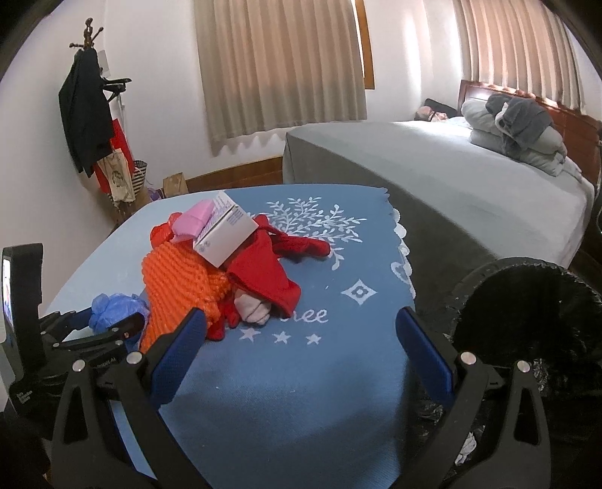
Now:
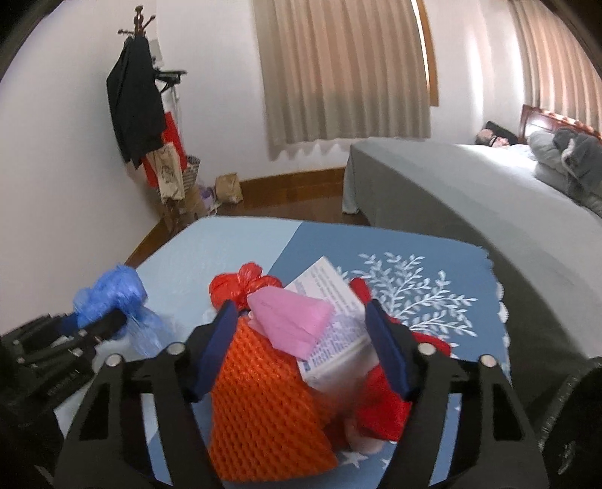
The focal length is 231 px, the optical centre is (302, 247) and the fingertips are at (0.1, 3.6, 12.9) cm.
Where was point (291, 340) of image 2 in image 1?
[189, 225]
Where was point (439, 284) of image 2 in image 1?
[332, 213]
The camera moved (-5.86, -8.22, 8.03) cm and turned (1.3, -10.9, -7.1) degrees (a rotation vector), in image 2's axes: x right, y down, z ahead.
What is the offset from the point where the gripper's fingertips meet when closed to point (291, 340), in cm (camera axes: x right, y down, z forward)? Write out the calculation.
Match in image 1: (189, 225)
Lens distortion: small
Corrected for the turn = (189, 225) rotated by (-1.3, 10.9, 7.1) degrees = (242, 221)
Disparity in y = 221 - 340 = -119 px
Pixels from centre = 221 - 247 = -26 px
Depth = (focal length * move down - pixels from centre * move ahead) / disparity = (231 * (-8.22) - (-26) * 8.03) / (-119) = (-1898.82 - (-208.78)) / (-119) = -1690.04 / (-119) = 14.2 cm
Right of the camera ~ -0.7 cm
Down from the camera ~ 6.1 cm
Offset = (right, down, depth) - fingertips = (-0.7, 6.1, 14.2) - (0.1, 3.6, 12.9) = (-0.8, 2.5, 1.3) cm
Would closing now pinch that exact spot? no
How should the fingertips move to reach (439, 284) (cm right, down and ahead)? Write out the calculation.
Match in image 1: (332, 213)
Lens distortion: too large to triangulate
Depth ~ 25.5 cm
Right of the camera ~ 17.5 cm
Down from the camera ~ 4.8 cm
Offset = (right, down, depth) - fingertips = (17.5, 4.8, 25.5) - (0.1, 3.6, 12.9) = (17.4, 1.2, 12.6) cm
Would closing now pinch that exact spot? no
